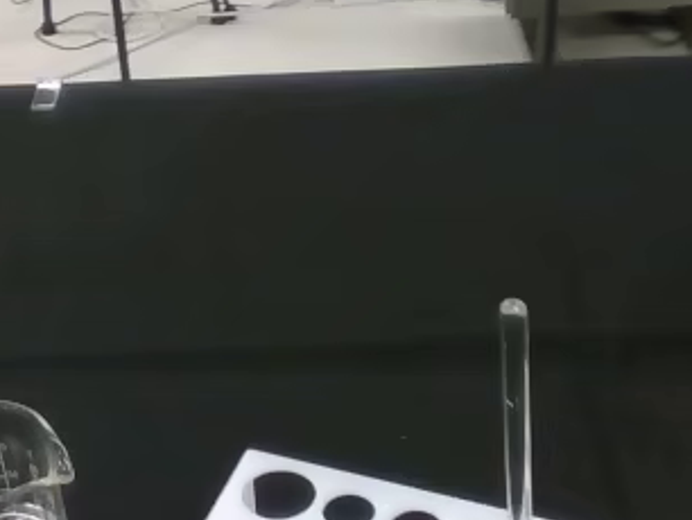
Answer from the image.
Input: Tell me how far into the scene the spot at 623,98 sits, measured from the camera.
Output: About 39.8 inches.
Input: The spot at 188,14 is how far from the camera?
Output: About 111.9 inches.
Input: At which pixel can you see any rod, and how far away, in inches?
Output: 519,487, 17.8 inches
